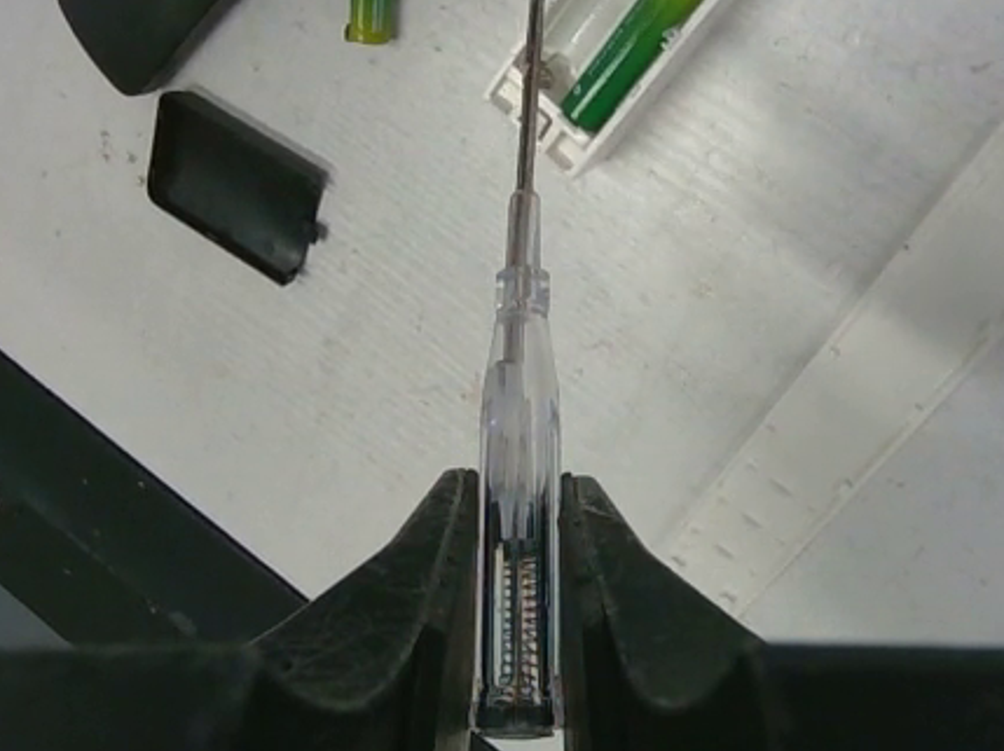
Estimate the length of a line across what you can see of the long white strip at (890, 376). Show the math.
True size ~ 2.9 cm
Edges: (833, 331), (932, 410)
Apparent size = sqrt((932 - 833)**2 + (410 - 331)**2) = 127 px
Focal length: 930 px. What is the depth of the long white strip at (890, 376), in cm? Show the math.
Depth = focal length * true size / apparent size = 930 * 2.9 / 127 = 21.2 cm
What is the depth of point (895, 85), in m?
0.192
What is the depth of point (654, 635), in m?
0.081
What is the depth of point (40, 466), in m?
0.385
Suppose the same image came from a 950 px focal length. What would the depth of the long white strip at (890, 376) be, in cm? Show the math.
Depth = focal length * true size / apparent size = 950 * 2.9 / 127 = 21.7 cm
